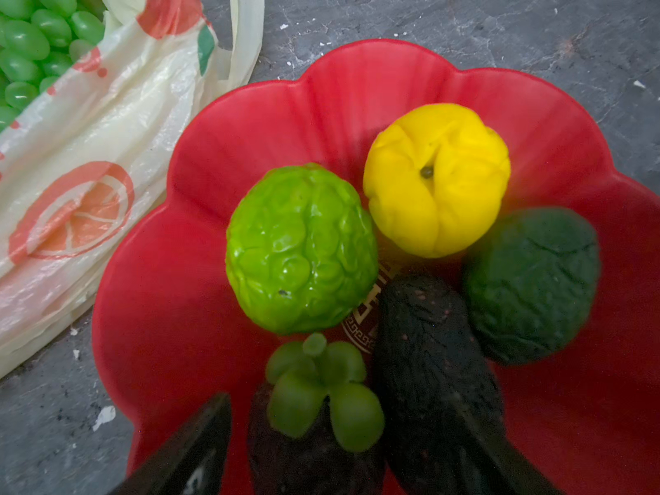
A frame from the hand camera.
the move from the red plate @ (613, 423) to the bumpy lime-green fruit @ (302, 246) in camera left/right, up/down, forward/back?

left: 12.9 cm; up: 7.0 cm; back: 1.3 cm

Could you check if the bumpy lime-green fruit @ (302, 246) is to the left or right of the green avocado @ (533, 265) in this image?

left

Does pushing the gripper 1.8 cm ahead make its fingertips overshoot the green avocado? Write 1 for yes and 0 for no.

0

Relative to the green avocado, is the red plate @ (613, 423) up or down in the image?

down

